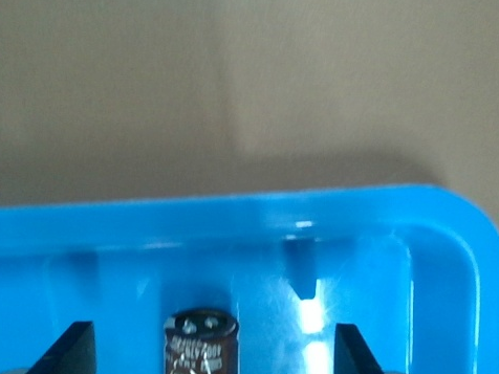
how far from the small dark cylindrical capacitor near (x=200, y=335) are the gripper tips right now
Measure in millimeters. 17
